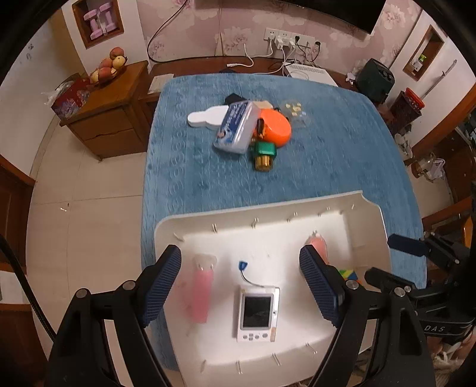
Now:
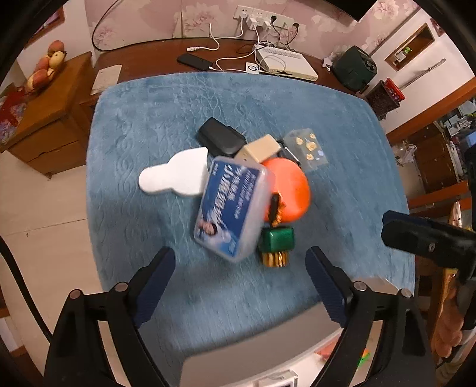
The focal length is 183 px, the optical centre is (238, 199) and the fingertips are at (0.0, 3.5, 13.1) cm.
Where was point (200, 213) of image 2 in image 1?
[219, 130]
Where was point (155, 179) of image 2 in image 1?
[196, 117]
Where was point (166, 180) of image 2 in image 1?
[203, 118]
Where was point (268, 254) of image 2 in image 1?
[258, 158]
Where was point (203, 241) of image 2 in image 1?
[218, 143]
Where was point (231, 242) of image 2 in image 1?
[231, 136]
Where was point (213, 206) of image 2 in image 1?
[226, 124]
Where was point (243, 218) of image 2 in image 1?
[238, 123]
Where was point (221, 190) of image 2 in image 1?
[230, 115]
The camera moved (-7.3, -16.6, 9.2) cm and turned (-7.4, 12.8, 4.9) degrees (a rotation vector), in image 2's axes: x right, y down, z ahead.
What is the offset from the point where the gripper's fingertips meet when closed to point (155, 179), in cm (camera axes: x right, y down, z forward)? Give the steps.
In image 1: (196, 117)
Lens distortion: too large to triangulate
Estimated depth ≈ 18.2 cm
Right of the camera ≈ -9.0 cm
Down from the camera ≈ -2.1 cm
Offset = (right, down, depth) − fingertips = (-9.0, -2.1, 18.2) − (0.0, 3.5, 13.1) = (-9.0, -5.6, 5.1) cm
Between the fingers? no
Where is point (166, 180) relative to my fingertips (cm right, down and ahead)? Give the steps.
In image 1: (203, 118)
Lens distortion: too large to triangulate
Estimated depth ≈ 18.5 cm
Right of the camera ≈ -7.8 cm
Down from the camera ≈ -2.0 cm
Offset = (right, down, depth) − fingertips = (-7.8, -2.0, 18.5) − (0.0, 3.5, 13.1) = (-7.8, -5.5, 5.4) cm
Between the fingers? no
